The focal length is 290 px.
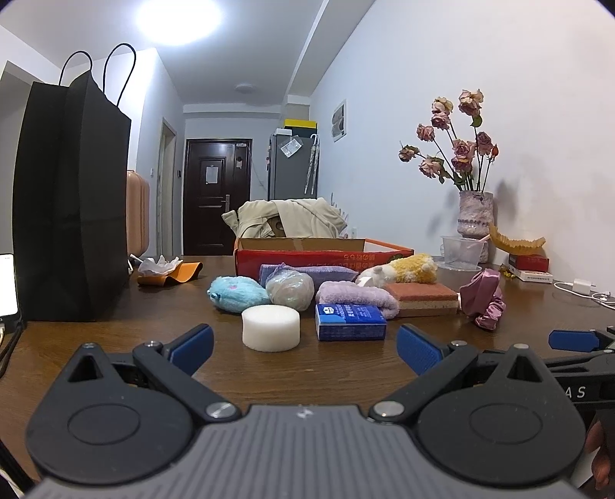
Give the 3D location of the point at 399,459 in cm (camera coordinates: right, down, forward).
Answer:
(1.7, 3.8, 4.2)

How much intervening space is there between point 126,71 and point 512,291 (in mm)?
3583

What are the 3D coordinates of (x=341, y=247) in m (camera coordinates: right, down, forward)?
(0.085, -0.021, 0.706)

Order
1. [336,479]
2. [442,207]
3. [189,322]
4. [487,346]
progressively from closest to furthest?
[336,479] < [487,346] < [189,322] < [442,207]

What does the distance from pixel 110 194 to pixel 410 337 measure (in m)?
0.470

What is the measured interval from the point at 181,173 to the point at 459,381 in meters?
5.110

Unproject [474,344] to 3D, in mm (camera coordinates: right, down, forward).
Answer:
(189, 100, 273)

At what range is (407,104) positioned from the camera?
4.432 feet

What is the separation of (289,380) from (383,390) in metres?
0.077

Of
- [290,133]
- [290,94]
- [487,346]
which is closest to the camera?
[487,346]

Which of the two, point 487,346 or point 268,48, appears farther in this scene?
point 268,48

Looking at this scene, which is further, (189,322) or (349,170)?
(349,170)

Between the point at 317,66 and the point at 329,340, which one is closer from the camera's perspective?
the point at 329,340

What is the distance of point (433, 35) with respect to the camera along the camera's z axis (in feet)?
3.262

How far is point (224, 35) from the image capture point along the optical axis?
2229mm

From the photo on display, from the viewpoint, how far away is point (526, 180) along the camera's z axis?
0.686 metres

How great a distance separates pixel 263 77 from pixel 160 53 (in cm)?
144.5

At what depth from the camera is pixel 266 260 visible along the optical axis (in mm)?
459

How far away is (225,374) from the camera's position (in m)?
0.222

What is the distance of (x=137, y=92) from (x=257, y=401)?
10.684 ft

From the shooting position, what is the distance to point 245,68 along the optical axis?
3040mm

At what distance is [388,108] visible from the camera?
1.566 metres

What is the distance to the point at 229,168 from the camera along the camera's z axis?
465.7 centimetres
